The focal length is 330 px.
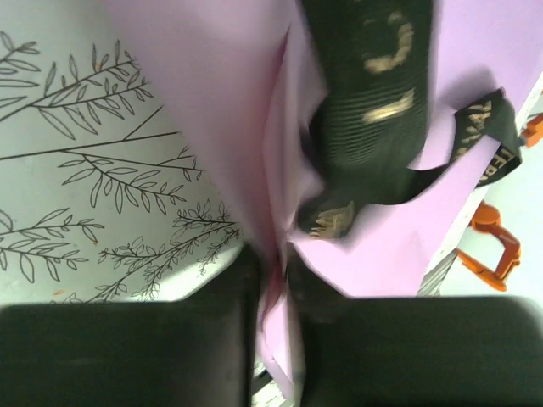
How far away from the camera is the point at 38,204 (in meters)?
0.08

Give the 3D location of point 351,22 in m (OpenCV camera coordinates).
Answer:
(0.019, -0.042, 0.076)

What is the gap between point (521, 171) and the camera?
0.61m

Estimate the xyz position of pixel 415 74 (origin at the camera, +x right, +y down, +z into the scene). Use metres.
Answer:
(0.040, -0.035, 0.089)

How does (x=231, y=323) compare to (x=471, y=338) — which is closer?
(x=471, y=338)

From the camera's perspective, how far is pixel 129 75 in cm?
8.5

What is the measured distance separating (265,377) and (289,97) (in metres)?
0.22

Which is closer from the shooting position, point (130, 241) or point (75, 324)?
point (75, 324)

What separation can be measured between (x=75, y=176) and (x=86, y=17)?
39 mm

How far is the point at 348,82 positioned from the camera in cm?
8.5

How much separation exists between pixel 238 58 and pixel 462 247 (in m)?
0.76

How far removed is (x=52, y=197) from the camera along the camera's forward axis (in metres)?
0.09

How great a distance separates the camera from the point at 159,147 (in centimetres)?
10.1

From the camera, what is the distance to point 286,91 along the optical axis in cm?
11.6

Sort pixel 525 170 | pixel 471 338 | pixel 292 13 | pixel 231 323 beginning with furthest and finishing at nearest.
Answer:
1. pixel 525 170
2. pixel 292 13
3. pixel 231 323
4. pixel 471 338

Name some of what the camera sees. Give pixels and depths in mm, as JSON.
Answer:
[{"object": "paper", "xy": [213, 102], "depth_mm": 104}]

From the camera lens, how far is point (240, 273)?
4.15 inches
